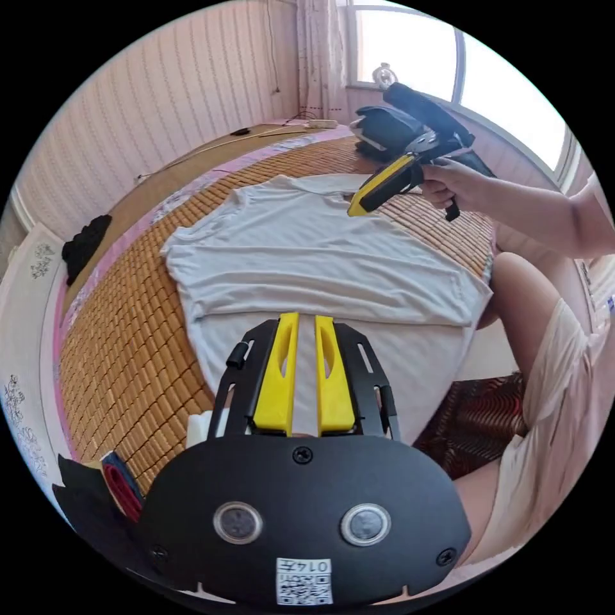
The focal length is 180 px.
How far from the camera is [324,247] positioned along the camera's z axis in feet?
0.96

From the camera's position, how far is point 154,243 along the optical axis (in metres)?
0.35

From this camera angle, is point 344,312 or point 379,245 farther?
point 379,245

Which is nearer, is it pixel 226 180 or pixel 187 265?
pixel 187 265

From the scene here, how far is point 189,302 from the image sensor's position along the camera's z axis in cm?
25.7

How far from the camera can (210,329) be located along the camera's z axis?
238 millimetres

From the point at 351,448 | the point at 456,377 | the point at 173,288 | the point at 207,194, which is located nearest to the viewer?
the point at 351,448

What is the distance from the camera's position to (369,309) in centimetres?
24.0

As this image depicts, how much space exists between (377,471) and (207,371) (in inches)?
9.34

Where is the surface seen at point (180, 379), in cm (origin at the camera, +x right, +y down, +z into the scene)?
(-18.8, 9.5, 21.4)

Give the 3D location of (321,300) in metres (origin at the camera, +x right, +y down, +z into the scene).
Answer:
(0.016, -0.020, 0.246)

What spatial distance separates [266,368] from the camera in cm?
8.1

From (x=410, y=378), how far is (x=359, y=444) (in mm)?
193

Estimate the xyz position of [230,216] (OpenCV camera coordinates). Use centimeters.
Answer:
(-17.5, -21.6, 34.3)

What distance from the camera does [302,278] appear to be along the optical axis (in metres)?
0.26

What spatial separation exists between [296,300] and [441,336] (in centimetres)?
21.7

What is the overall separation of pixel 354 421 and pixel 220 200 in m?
0.54

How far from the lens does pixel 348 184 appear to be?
382 mm

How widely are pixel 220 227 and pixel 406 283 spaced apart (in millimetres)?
374

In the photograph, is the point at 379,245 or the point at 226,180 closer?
the point at 379,245

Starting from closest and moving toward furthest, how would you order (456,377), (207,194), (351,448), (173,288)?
1. (351,448)
2. (456,377)
3. (173,288)
4. (207,194)

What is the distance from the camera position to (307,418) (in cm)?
18.9

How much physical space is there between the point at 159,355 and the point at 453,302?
1.591 feet
